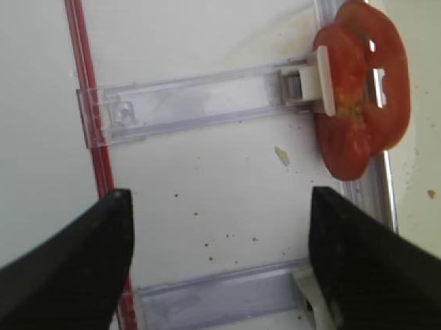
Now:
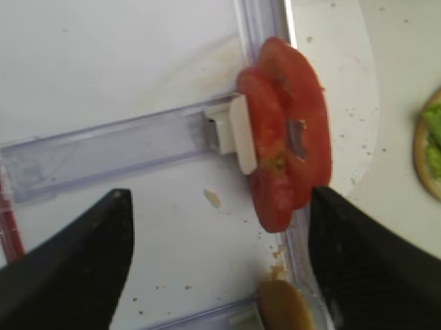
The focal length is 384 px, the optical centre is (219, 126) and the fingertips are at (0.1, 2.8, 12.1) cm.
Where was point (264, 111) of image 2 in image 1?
[347, 58]
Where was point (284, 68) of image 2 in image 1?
[364, 23]
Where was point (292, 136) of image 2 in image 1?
[370, 85]
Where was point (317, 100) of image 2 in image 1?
[398, 47]
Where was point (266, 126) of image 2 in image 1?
[349, 72]
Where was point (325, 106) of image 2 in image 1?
[404, 55]
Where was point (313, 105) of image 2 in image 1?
[394, 53]
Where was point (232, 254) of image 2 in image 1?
[298, 212]
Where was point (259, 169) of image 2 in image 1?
[336, 117]
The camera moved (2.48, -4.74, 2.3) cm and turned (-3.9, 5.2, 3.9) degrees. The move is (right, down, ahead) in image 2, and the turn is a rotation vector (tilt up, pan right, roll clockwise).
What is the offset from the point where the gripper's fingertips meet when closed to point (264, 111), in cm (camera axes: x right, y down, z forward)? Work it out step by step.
Same point in image 1: (347, 58)
Lens distortion: small
With the camera's turn undone = (347, 58) rotated by (3.9, -5.2, -3.9) degrees = (305, 25)
Parallax in y = 25 − 111 = -86 px
Pixels from centre = 25 − 126 = -101 px
Depth = (focal length × move down − pixels from centre × move ahead) / parallax = (384 × (-4.74) − (-101) × 2.3) / (-86) = (-1820.16 − (-232.3)) / (-86) = -1587.86 / (-86) = 18.5 cm
Right of the camera = (x − centre x) × depth / focal length = (264 − 219) × 18.5 / 384 = 2.2 cm
Down from the camera = (y − centre y) × depth / focal length = (111 − 126) × 18.5 / 384 = -0.7 cm
Offset = (right, down, depth) − fingertips = (2.2, -0.7, 18.5) − (0.1, 2.8, 12.1) = (2.1, -3.5, 6.4) cm
Between the fingers? no
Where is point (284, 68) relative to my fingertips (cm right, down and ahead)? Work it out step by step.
Same point in image 1: (364, 23)
Lens distortion: small
With the camera's turn undone = (364, 23) rotated by (3.9, -5.2, -3.9) degrees = (320, -11)
Parallax in y = -11 − 68 = -79 px
Pixels from centre = -11 − 126 = -137 px
Depth = (focal length × move down − pixels from centre × move ahead) / parallax = (384 × (-4.74) − (-137) × 2.3) / (-79) = (-1820.16 − (-315.1)) / (-79) = -1505.06 / (-79) = 19.1 cm
Right of the camera = (x − centre x) × depth / focal length = (284 − 219) × 19.1 / 384 = 3.2 cm
Down from the camera = (y − centre y) × depth / focal length = (68 − 126) × 19.1 / 384 = -2.9 cm
Offset = (right, down, depth) − fingertips = (3.2, -2.9, 19.1) − (0.1, 2.8, 12.1) = (3.1, -5.7, 7.0) cm
Between the fingers? no
